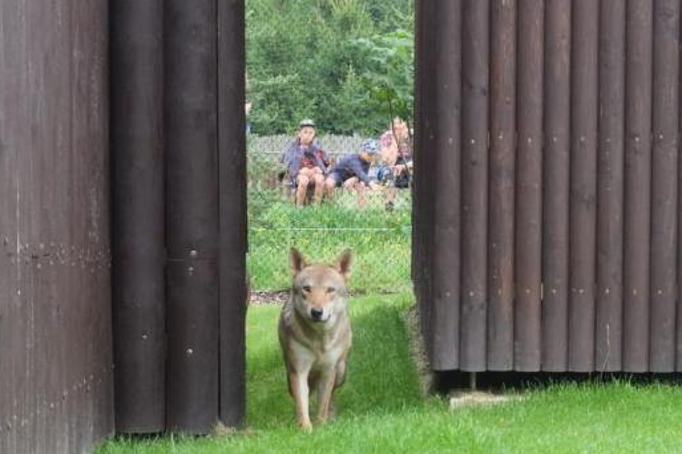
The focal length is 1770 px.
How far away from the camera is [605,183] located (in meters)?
10.1

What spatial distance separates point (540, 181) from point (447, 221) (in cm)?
58

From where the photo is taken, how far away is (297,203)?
69.8 feet

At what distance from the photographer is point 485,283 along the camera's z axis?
33.2 ft

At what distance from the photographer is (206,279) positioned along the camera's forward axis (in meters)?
9.33

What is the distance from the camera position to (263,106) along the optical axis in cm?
2620

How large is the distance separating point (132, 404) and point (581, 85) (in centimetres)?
313

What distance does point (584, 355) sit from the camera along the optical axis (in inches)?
396

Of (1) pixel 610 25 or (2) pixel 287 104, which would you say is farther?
(2) pixel 287 104

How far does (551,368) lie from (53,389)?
11.2ft

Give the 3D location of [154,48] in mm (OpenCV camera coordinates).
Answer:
(-968, -929, 9220)

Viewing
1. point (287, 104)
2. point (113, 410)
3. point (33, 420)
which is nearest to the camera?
point (33, 420)

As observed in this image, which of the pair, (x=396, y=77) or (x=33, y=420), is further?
(x=396, y=77)

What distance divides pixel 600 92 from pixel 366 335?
10.8ft

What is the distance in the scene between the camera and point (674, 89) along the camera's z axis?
399 inches

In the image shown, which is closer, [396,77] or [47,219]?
[47,219]

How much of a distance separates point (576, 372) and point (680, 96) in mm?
1688

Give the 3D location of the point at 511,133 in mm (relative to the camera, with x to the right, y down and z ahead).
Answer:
(965, -531, 10066)

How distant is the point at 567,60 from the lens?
10.1 metres

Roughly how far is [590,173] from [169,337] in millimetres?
2612

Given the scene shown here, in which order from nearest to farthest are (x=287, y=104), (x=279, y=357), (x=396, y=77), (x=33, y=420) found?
1. (x=33, y=420)
2. (x=279, y=357)
3. (x=396, y=77)
4. (x=287, y=104)

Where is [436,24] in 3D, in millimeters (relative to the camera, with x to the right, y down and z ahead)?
(543, -1149, 10085)

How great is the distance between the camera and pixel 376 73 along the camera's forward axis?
23.9 m
